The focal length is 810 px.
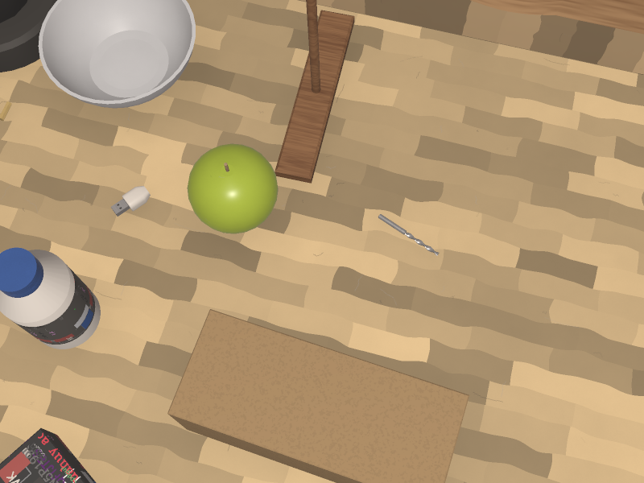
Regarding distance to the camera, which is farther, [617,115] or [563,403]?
[617,115]

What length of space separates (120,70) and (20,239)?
16.7 cm

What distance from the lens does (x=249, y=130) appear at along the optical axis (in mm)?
673

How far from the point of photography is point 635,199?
0.643 meters

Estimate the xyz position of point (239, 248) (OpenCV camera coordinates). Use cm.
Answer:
(-6.5, 0.5, 63.5)

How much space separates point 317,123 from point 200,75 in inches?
4.56

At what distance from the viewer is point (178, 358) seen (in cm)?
60.4

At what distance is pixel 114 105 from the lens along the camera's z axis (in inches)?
25.11

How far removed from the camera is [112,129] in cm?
67.6

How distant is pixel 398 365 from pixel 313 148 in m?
0.186

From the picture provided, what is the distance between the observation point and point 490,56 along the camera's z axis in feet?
2.277

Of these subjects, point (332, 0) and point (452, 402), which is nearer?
point (452, 402)

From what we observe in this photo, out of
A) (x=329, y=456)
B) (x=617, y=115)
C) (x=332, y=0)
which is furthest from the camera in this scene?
(x=332, y=0)

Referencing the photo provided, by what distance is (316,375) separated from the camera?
52.4 centimetres

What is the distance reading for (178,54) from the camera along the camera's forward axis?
2.250ft

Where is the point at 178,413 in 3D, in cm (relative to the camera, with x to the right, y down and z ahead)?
(-9.2, 11.0, 51.7)

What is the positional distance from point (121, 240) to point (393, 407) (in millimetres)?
261

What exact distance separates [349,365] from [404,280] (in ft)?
0.387

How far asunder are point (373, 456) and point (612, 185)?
0.304 metres

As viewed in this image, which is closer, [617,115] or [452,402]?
[452,402]

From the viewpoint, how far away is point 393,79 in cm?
68.8

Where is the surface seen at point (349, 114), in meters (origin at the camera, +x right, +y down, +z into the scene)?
(0.023, -0.106, 0.676)

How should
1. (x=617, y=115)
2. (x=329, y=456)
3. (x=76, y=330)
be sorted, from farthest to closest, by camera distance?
1. (x=617, y=115)
2. (x=76, y=330)
3. (x=329, y=456)
